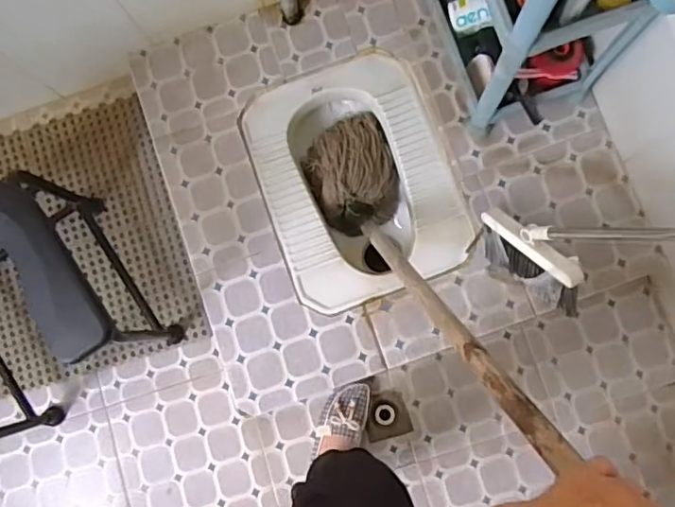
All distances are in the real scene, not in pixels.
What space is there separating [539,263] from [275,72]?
2.196 ft

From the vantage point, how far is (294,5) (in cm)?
121.7

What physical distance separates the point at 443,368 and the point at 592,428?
316mm

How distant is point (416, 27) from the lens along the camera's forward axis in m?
1.239

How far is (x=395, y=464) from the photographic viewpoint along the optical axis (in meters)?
1.202

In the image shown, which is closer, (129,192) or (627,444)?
(627,444)

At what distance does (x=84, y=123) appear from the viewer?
4.491ft

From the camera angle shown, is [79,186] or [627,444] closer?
[627,444]

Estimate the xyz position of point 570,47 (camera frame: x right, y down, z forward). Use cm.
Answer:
(43.1, -38.0, 107.9)

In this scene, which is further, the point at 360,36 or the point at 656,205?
the point at 360,36

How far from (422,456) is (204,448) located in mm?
460

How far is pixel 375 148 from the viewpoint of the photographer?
122.7 centimetres

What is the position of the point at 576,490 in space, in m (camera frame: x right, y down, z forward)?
(0.187, 0.185, 0.457)

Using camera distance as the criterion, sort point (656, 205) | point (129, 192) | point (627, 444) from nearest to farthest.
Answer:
point (656, 205), point (627, 444), point (129, 192)

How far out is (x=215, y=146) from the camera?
1.226m

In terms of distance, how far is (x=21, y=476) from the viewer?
1.271 meters

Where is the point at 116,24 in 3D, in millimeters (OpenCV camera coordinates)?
(-458, -476, 1212)

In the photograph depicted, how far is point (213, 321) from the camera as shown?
1.172 meters

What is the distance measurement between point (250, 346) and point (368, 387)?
260 millimetres

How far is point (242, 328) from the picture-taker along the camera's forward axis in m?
1.161

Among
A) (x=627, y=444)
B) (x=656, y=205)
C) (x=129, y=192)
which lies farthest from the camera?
(x=129, y=192)

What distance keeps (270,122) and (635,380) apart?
91.8 cm

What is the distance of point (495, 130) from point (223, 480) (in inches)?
36.55
